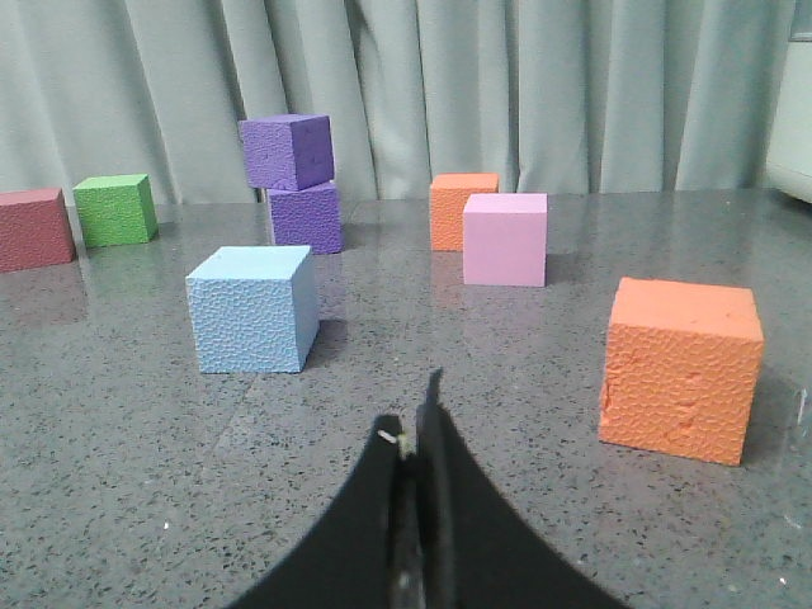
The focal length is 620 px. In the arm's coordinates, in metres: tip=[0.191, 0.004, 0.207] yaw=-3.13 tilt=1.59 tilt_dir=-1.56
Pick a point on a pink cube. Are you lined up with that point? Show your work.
Pink cube: pixel (503, 225)
Spot straight below the gripper: below the picture
Gap right in the picture ≈ 0.065 m
Gap up in the picture ≈ 0.354 m
Picture right, in the arm's axes = (cos(yaw), sin(yaw)) = (cos(-3.13), sin(-3.13)) = (-1.000, -0.012)
Picture up, in the arm's axes = (-sin(yaw), cos(yaw)) = (0.012, -1.000)
Move = gap right × picture right + gap up × picture up = 0.065 × (-1.000, -0.012) + 0.354 × (0.012, -1.000) = (-0.061, -0.355) m
Goal = tip + move = (0.191, 0.004) + (-0.061, -0.355) = (0.130, -0.351) m
Length of the move = √((-0.061)² + (-0.355)²) = 0.360 m
Lined up (within 0.02 m)? 0.360 ≥ 0.02, so no
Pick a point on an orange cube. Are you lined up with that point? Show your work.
Orange cube: pixel (683, 341)
Spot straight below the gripper: below the picture
Gap right in the picture ≈ 0.108 m
Gap up in the picture ≈ 0.139 m
Picture right, in the arm's axes = (cos(yaw), sin(yaw)) = (cos(-3.13), sin(-3.13)) = (-1.000, -0.012)
Picture up, in the arm's axes = (-sin(yaw), cos(yaw)) = (0.012, -1.000)
Move = gap right × picture right + gap up × picture up = 0.108 × (-1.000, -0.012) + 0.139 × (0.012, -1.000) = (-0.106, -0.140) m
Goal = tip + move = (0.191, 0.004) + (-0.106, -0.140) = (0.085, -0.136) m
Length of the move = √((-0.106)² + (-0.140)²) = 0.176 m
Lined up (within 0.02 m)? 0.176 ≥ 0.02, so no
